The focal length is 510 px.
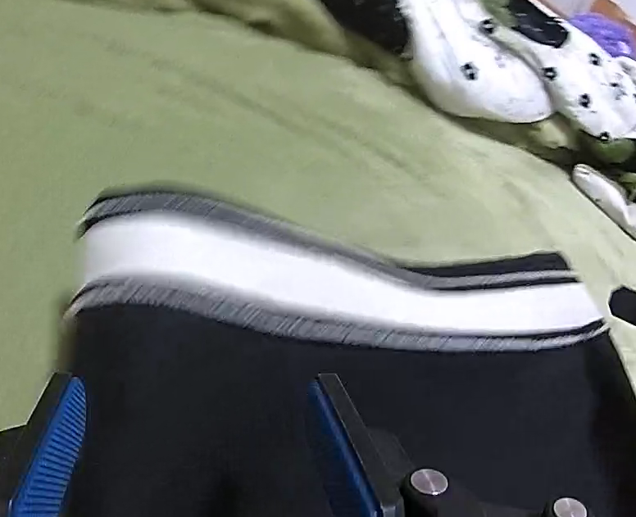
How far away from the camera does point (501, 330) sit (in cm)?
26.6

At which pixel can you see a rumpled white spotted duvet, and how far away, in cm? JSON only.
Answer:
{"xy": [450, 15], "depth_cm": 69.2}

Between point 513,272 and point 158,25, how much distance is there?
0.463 metres

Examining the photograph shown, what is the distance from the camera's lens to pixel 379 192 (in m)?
0.439

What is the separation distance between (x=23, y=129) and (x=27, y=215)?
0.090 meters

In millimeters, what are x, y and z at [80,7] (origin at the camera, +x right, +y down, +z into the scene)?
(-259, -295, 484)

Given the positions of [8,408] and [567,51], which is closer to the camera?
[8,408]

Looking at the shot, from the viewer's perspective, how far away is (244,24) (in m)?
0.615

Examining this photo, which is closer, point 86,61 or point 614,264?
point 86,61

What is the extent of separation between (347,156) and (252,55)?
195 mm

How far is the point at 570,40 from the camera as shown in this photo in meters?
0.756

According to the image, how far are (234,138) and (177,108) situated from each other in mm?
57

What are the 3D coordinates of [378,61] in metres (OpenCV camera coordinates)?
(0.098, -0.283, 0.696)

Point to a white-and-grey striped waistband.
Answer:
(286, 278)

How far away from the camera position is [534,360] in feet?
0.859

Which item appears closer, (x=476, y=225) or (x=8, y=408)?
(x=8, y=408)

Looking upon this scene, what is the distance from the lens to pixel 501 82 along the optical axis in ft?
2.303

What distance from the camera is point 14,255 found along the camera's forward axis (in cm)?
22.6

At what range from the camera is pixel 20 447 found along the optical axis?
0.075 metres
